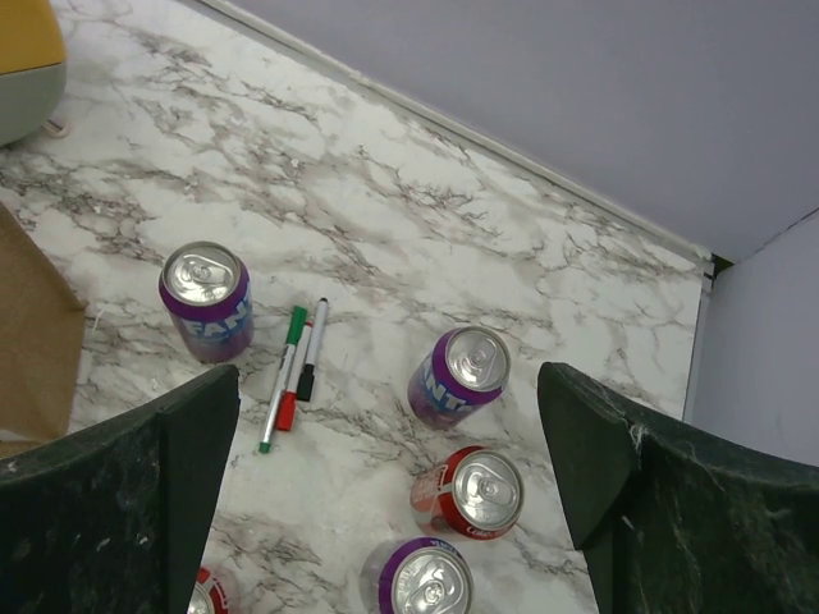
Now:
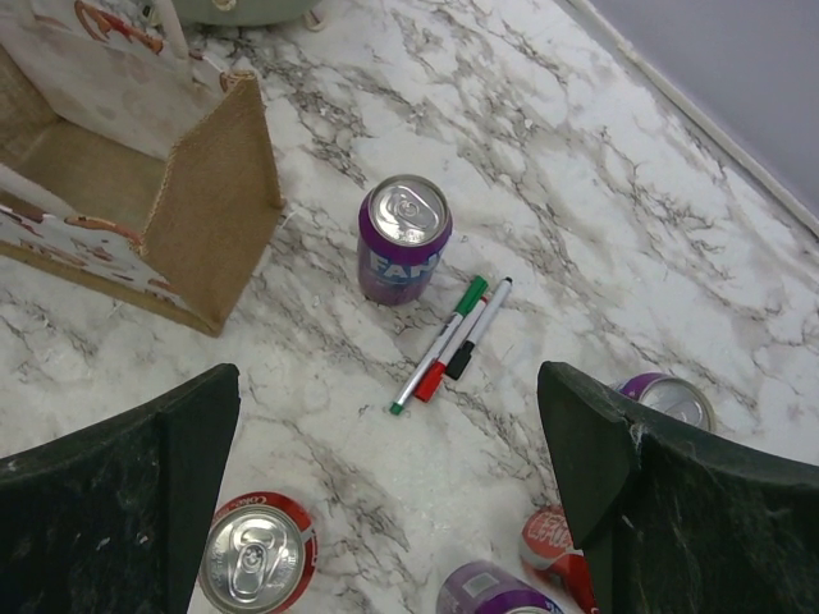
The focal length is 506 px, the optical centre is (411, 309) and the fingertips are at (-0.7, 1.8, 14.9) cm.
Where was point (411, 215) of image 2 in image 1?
[206, 277]
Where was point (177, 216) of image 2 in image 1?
out of view
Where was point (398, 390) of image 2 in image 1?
[261, 431]
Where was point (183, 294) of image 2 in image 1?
[8, 425]
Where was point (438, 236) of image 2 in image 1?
[236, 285]
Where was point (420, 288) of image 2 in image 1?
[247, 335]
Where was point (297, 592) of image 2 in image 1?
out of view
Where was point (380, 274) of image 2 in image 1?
[201, 336]
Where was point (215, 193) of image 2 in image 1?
[3, 318]
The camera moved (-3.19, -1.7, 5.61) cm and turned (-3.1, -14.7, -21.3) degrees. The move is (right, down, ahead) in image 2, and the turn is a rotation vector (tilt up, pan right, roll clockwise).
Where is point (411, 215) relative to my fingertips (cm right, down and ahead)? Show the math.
In image 1: (206, 277)
Lens distortion: small
Corrected for the turn = (206, 277) rotated by (3.1, 14.7, 21.3) degrees = (370, 207)
Shift in x = 370 - 411 = -41 px
Pixels from centre = 370 - 411 = -41 px
Depth = (focal length · move right - pixels from centre · move ahead) / shift = (506 · (-3.19) - (-41) · 5.61) / (-41) = (-1614.14 - (-230.01)) / (-41) = -1384.13 / (-41) = 33.8 cm
Right of the camera = (x - centre x) · depth / focal length = (411 - 411) · 33.8 / 506 = 0.0 cm
Down from the camera = (y - centre y) · depth / focal length = (215 - 309) · 33.8 / 506 = -6.3 cm
Offset = (right, down, depth) - fingertips = (0.0, -6.3, 33.8) - (-0.7, 1.8, 14.9) = (0.7, -8.1, 18.9) cm
Between the fingers? no
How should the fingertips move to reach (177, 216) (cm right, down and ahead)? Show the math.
In image 1: out of view, so can't triangulate
Depth ≈ 29.3 cm
Right of the camera ≈ -13.7 cm
Down from the camera ≈ -5.4 cm
Offset = (right, down, depth) - fingertips = (-13.7, -5.4, 29.3) - (-0.7, 1.8, 14.9) = (-13.0, -7.2, 14.4) cm
Between the fingers? no
